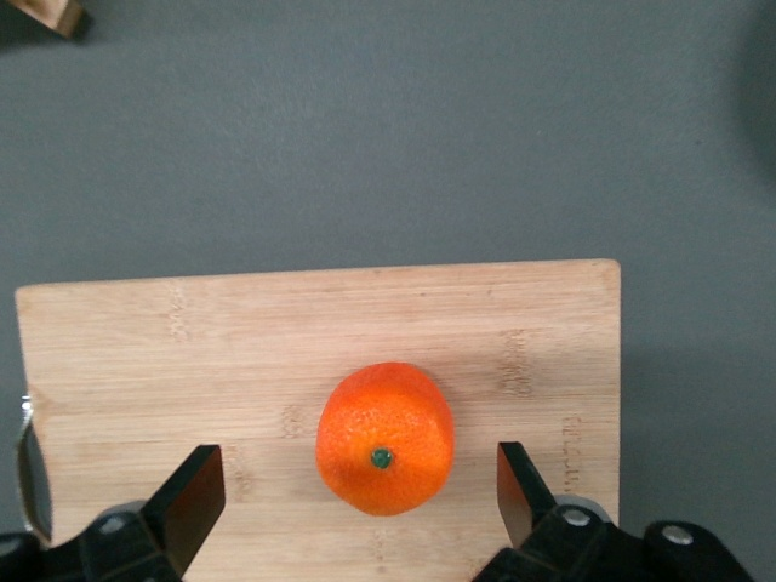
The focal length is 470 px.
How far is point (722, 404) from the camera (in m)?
0.27
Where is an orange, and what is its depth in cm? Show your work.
Position in the image: (386, 433)
Edge pixels: (384, 363), (384, 514)
Apparent size = 514 - 363 = 151 px
True size ~ 7.1 cm
Distance from the camera = focal length * true size / apparent size = 470 * 7.1 / 151 = 22.1 cm
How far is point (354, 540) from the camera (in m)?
0.27
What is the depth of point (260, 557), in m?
0.27
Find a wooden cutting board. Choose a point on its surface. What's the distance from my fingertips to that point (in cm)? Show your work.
Where the fingertips would meet: at (362, 473), depth ~ 16.4 cm
Wooden cutting board: at (149, 369), depth ~ 26.1 cm
Ahead = object depth - fingertip depth = 26.1 - 16.4 = 9.7 cm
Right of the fingertips ~ -12.5 cm
Down from the fingertips ~ -2.1 cm
Total distance = sqrt(ahead**2 + right**2 + down**2) = sqrt(9.7**2 + (-12.5)**2 + (-2.1)**2) = 16.0 cm
